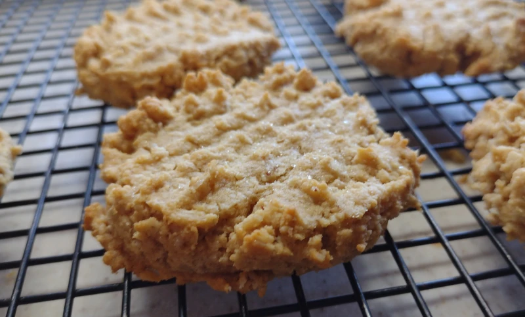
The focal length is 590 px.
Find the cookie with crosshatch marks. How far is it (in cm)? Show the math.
Pixel: (247, 182)
Opposite edges: (87, 208), (420, 158)
Size in pixels = √((420 − 87)² + (208 − 158)²) = 337 px
Real size ≈ 6.5 cm
Distance = focal length × real size ÷ size in pixels = 590 × 6.5 ÷ 337 = 11.4 cm
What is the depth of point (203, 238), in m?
0.108
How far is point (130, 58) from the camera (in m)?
0.150
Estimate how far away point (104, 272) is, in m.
0.129
